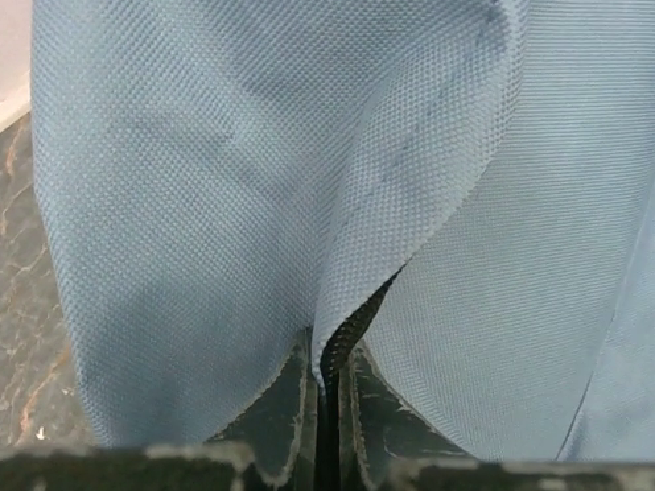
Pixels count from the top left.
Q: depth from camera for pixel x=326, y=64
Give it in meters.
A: 0.119
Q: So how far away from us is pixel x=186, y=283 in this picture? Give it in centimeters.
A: 13.0
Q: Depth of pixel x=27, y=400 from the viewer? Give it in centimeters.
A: 48.7
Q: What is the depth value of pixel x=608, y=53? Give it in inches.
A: 7.1
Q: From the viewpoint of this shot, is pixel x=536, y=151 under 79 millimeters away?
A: no
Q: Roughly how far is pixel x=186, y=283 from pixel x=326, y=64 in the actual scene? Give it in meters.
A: 0.057
